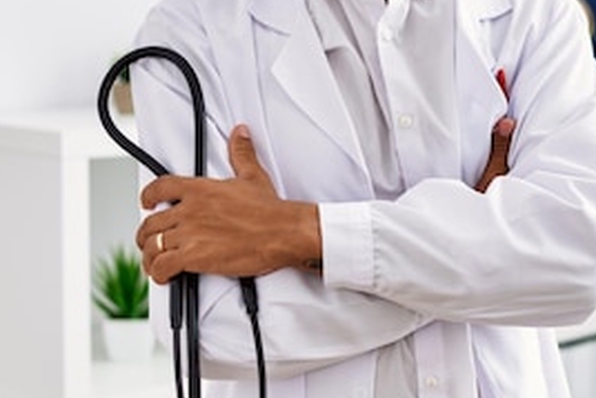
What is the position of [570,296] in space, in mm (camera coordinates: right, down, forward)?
(286, 104, 1400)

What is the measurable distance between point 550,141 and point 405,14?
8.8 inches

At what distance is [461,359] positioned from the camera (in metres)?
1.46

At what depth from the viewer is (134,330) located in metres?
2.35

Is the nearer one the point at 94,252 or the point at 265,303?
the point at 265,303

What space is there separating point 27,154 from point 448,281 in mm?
995

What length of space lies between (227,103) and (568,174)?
0.38 metres

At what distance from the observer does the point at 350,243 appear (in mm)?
1361

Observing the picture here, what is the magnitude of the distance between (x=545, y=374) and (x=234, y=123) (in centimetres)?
48

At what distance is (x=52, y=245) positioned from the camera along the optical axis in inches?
83.9

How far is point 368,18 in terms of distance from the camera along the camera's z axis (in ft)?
4.97

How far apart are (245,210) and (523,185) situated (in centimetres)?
29

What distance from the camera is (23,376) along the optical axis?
2234 millimetres

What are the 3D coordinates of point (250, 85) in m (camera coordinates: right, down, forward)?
(-0.05, -0.12, 1.48)

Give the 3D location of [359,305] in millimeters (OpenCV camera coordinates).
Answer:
(63, 110, 1395)

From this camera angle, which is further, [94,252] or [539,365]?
[94,252]

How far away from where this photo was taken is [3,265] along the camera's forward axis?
225 cm

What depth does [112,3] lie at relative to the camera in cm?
259

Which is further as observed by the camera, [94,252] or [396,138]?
[94,252]

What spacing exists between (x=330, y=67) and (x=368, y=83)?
48 millimetres

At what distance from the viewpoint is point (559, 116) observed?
1.49 m
